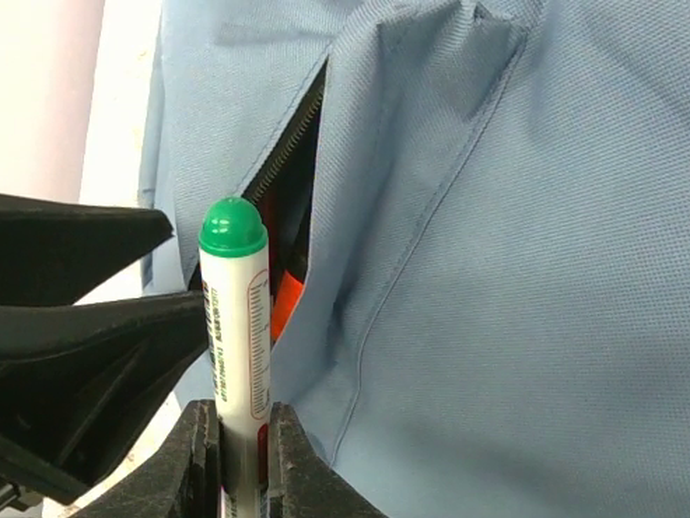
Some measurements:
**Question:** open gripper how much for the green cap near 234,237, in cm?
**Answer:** 1.0 centimeters wide.

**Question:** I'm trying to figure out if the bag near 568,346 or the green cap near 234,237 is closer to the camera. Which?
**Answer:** The green cap, I think.

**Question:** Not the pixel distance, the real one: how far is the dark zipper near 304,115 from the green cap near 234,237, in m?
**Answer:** Best guess: 0.120 meters.

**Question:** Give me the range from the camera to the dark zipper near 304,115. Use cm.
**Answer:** Somewhere near 20.1 centimeters.

